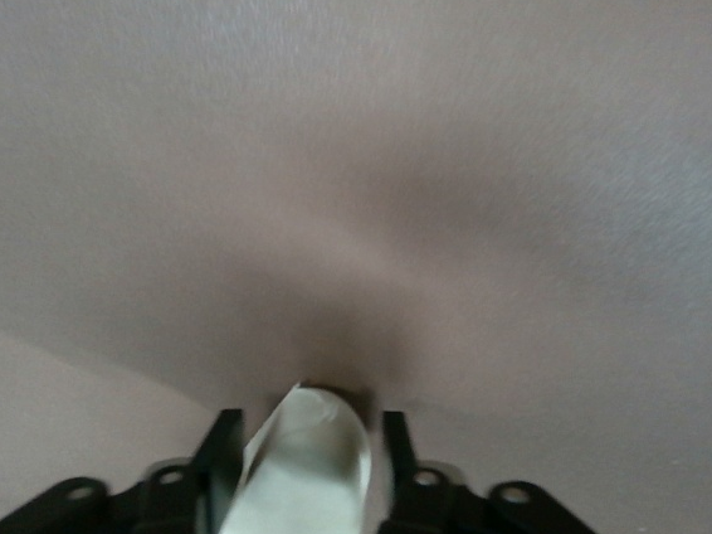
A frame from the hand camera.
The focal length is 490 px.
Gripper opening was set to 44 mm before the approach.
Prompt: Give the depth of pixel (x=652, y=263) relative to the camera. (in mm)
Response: 137 mm

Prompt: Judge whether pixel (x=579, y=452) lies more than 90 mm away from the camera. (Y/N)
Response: Y

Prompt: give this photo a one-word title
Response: Gripper

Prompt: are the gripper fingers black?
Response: Yes, both fingers are black.

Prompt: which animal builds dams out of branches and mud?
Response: The beaver

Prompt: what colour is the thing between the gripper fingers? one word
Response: White

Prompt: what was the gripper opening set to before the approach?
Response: It was set to 44 mm.

